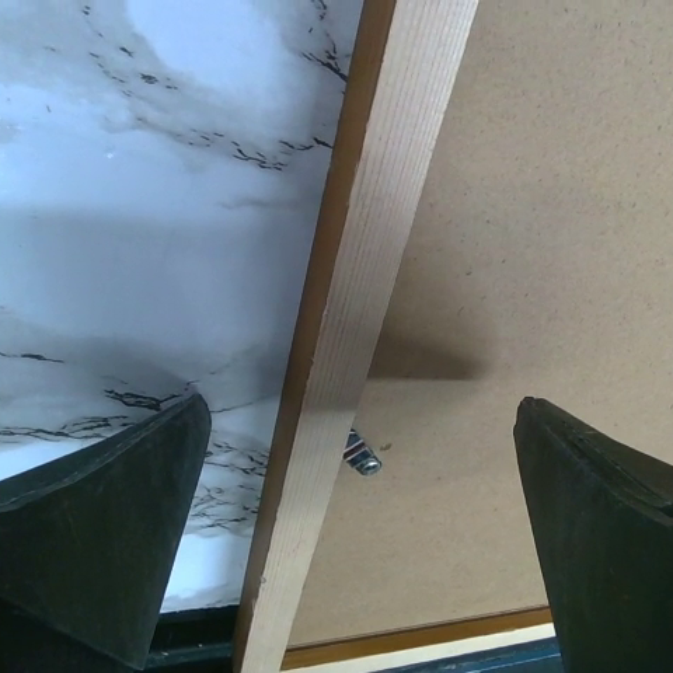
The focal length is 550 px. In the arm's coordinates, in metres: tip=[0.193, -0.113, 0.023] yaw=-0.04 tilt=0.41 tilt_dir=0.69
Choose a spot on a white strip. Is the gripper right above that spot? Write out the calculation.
White strip: pixel (492, 641)
Going straight down, the gripper lands at: (356, 398)
Error right in the image ≈ 0.056 m
Error up in the image ≈ -0.154 m
Image right, in the arm's axes = (cos(yaw), sin(yaw)) = (cos(-0.04), sin(-0.04)) = (0.999, -0.040)
Image up, in the arm's axes = (-sin(yaw), cos(yaw)) = (0.040, 0.999)
Move = error right × image right + error up × image up = 0.056 × (0.999, -0.040) + (-0.154) × (0.040, 0.999) = (0.050, -0.156) m
New position = tip + move = (0.193, -0.113) + (0.050, -0.156) = (0.243, -0.269) m
Length of the move = √(0.050² + (-0.156)²) = 0.164 m
Lined up (within 0.02 m)? 0.164 ≥ 0.02, so no
